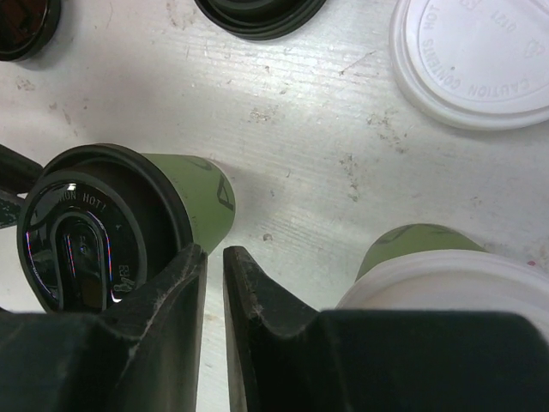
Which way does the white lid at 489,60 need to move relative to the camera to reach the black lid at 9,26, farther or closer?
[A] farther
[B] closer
[A]
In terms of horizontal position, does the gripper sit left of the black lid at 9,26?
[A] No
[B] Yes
[A]
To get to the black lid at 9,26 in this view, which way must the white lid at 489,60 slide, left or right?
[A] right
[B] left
[B]
